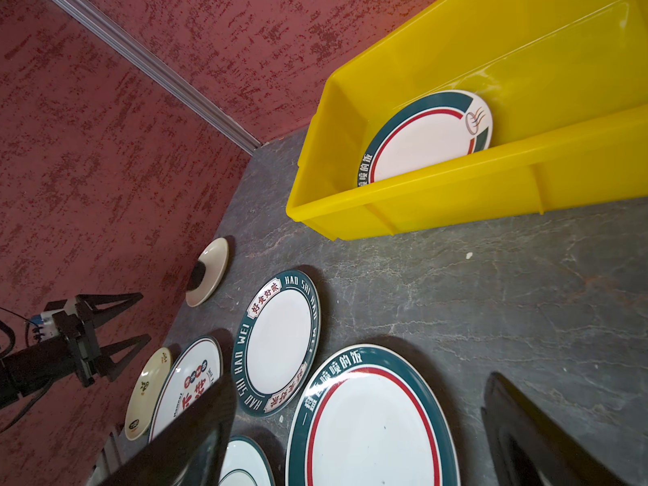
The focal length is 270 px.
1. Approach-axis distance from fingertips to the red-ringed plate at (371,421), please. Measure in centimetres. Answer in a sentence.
Along the tool axis, the red-ringed plate at (371,421) sits beyond the tool tip by 9.7 cm.
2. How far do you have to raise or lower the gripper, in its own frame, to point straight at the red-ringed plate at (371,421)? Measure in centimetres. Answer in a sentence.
The up/down move of the end effector in its own frame that lines it up with the red-ringed plate at (371,421) is 17.4 cm down.
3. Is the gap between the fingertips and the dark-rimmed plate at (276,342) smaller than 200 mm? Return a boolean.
False
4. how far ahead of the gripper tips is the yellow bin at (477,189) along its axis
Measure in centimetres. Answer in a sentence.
The along-axis distance from the fingertips to the yellow bin at (477,189) works out to 16.5 cm.
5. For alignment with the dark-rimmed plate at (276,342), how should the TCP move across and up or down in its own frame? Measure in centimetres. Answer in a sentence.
The sideways and vertical offset from the gripper's axis to the dark-rimmed plate at (276,342) is 11.5 cm left and 21.1 cm down.
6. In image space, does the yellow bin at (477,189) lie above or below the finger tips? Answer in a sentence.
The yellow bin at (477,189) appears above the finger tips in the image.
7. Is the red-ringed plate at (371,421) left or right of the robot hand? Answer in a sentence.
With respect to the fingers, the red-ringed plate at (371,421) is located on the right.
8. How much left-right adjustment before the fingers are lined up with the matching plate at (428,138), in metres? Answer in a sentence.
Centering the tool tip on the matching plate at (428,138) calls for a sideways translation of 0.092 m right.
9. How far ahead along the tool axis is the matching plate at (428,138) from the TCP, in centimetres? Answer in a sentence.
The fingertips would draw level with the matching plate at (428,138) after a forward move of 31.2 cm.
